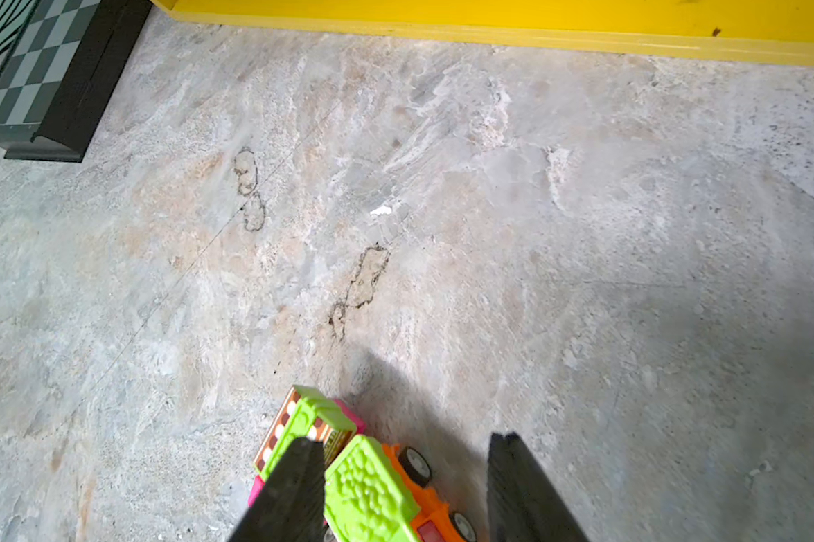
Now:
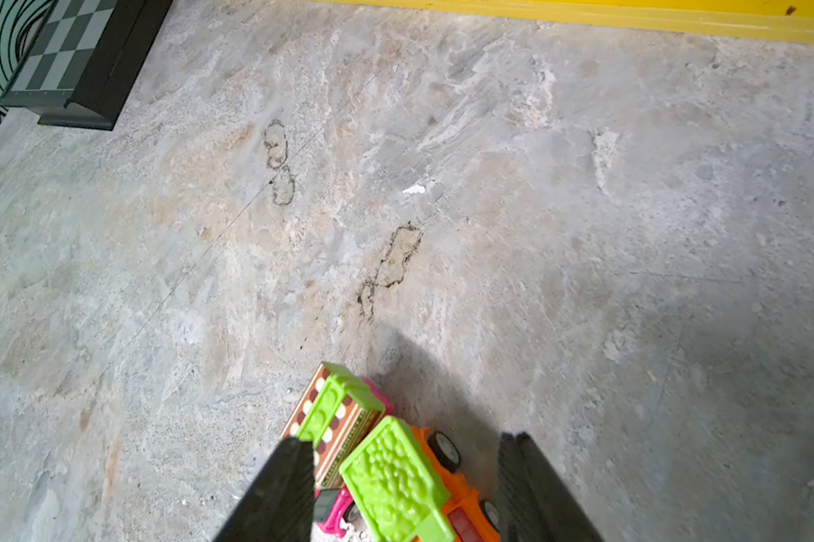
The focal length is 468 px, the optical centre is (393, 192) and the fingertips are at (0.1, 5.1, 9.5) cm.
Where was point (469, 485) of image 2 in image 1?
[439, 497]
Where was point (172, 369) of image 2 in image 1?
[146, 402]
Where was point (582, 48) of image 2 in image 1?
[533, 70]
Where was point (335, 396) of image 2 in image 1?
[306, 419]
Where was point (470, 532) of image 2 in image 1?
out of view
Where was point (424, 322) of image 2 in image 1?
[393, 340]
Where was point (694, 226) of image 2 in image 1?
[640, 235]
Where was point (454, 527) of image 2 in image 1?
[424, 540]
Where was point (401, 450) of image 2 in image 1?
[371, 468]
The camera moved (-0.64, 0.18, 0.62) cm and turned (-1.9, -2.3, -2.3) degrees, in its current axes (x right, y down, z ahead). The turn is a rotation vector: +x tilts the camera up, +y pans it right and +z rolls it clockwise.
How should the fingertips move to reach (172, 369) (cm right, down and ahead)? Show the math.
Same point in image 1: (146, 402)
Lens distortion: small
Corrected for the turn = (146, 402) rotated by (1.9, 2.3, 2.3) degrees = (165, 370)
Parallax in x = 165 - 172 = -7 px, too small to triangulate
Estimated depth ≈ 24.8 cm
Right of the camera ≈ -11.8 cm
Down from the camera ≈ 8.8 cm
Offset = (right, down, depth) - fingertips = (-11.8, 8.8, 24.8) - (0.1, 5.1, 9.5) = (-11.9, 3.7, 15.3) cm
Between the fingers? no
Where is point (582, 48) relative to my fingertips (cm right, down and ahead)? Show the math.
Same point in image 1: (533, 70)
Lens distortion: small
Corrected for the turn = (533, 70) rotated by (1.9, 2.3, 2.3) degrees = (560, 58)
Parallax in x = 560 - 582 = -22 px
Pixels from centre = 560 - 393 = 167 px
Depth = (focal length × move right - pixels from centre × move ahead) / parallax = (468 × (-0.64) - 167 × 0.62) / (-22) = (-299.52 - 103.54) / (-22) = -403.06 / (-22) = 18.3 cm
Right of the camera ≈ 7.4 cm
Down from the camera ≈ -5.3 cm
Offset = (right, down, depth) - fingertips = (7.4, -5.3, 18.3) - (0.1, 5.1, 9.5) = (7.3, -10.4, 8.8) cm
Between the fingers? no
